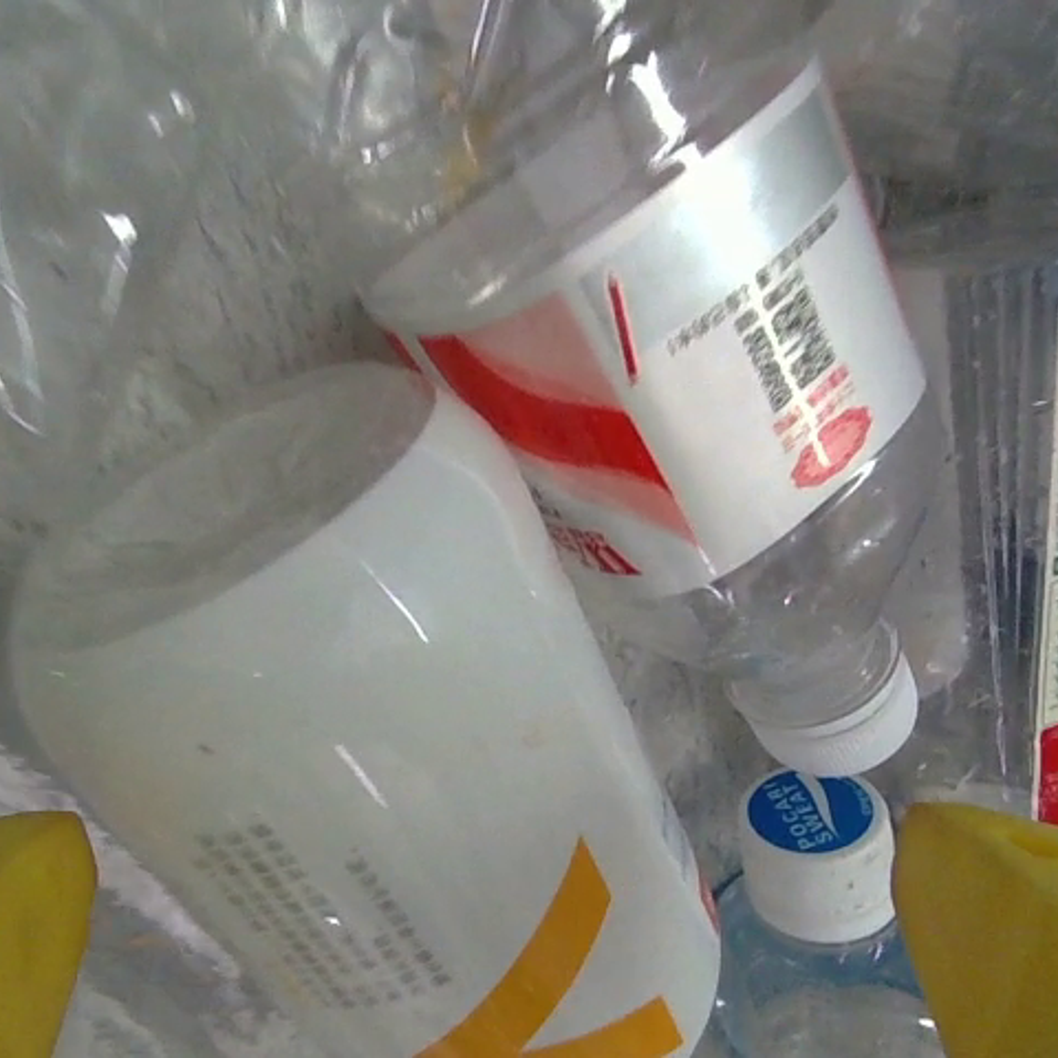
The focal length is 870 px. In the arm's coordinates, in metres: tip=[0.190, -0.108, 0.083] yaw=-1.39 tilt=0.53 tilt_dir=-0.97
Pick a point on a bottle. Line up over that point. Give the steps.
Bottle: at (311, 666)
Where the gripper would land: (477, 843)
Offset right in the image ≈ -0.016 m
Offset up in the image ≈ 0.022 m
Image right, in the arm's axes = (cos(yaw), sin(yaw)) = (cos(-1.39), sin(-1.39)) = (0.180, -0.984)
Image up, in the arm's axes = (-sin(yaw), cos(yaw)) = (0.984, 0.180)
Move = offset right × image right + offset up × image up = -0.016 × (0.180, -0.984) + 0.022 × (0.984, 0.180) = (0.019, 0.020) m
New position = tip + move = (0.190, -0.108) + (0.019, 0.020) = (0.209, -0.088) m
Length of the move = √(0.019² + 0.020²) = 0.028 m
Lined up to begin with (within 0.02 m)? 0.028 ≥ 0.02, so no
